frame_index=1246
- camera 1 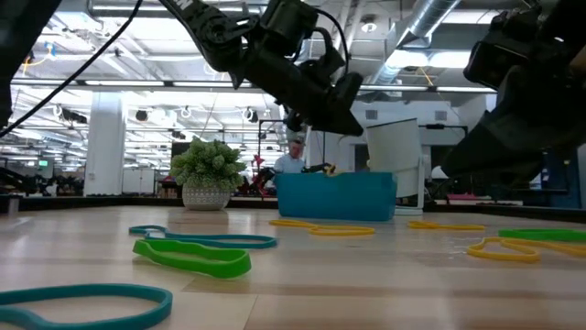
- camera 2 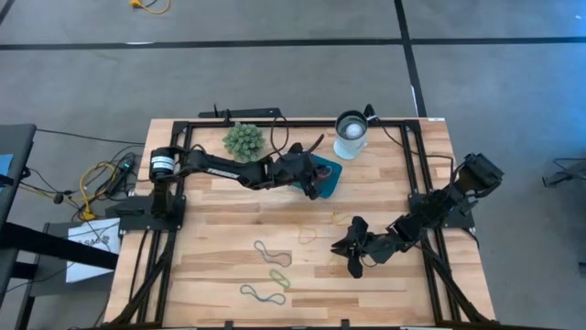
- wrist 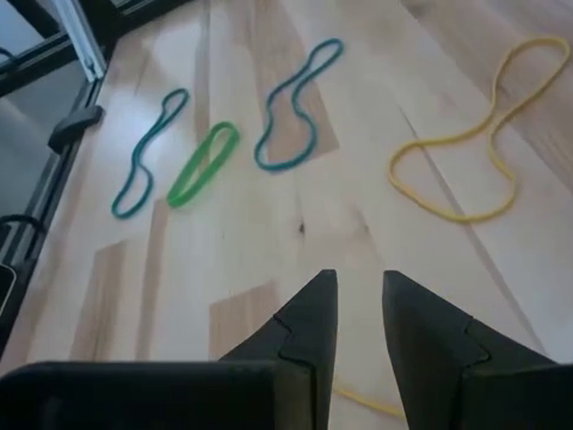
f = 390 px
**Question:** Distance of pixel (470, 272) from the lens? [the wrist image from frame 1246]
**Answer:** 15.6 cm

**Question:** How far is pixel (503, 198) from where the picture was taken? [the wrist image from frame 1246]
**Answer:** 16.9 cm

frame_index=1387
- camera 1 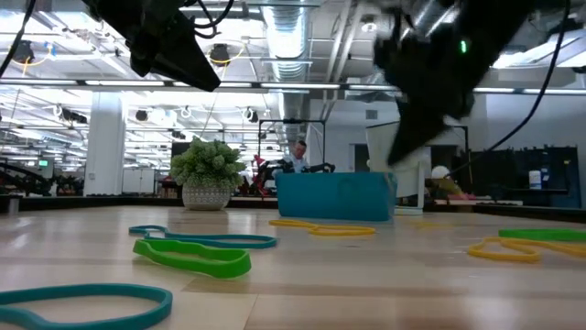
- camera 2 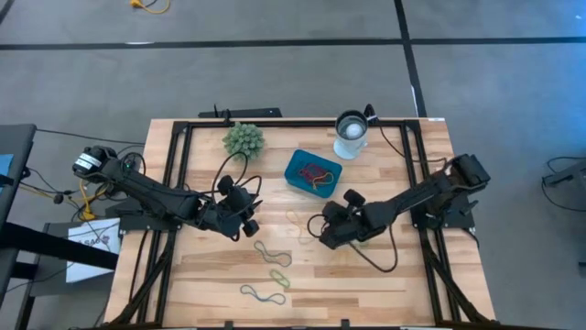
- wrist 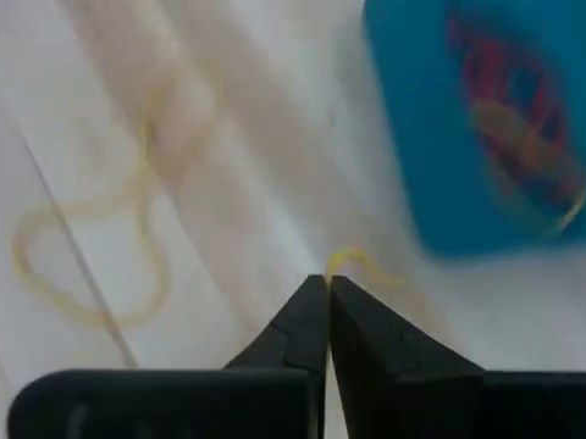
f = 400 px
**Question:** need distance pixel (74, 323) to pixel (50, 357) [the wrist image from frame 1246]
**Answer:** 2.1 cm

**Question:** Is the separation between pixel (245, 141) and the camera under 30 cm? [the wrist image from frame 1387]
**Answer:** Yes

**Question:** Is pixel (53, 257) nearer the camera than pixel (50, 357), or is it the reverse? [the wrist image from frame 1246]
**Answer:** Pixel (50, 357)

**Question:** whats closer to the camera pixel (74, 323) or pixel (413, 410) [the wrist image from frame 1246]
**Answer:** Pixel (413, 410)

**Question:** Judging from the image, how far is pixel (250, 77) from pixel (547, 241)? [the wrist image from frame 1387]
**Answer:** 17.9 cm

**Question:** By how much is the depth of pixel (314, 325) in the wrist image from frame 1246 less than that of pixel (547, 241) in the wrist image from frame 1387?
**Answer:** 13.6 cm

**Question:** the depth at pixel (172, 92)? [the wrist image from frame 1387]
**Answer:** 20.3 cm

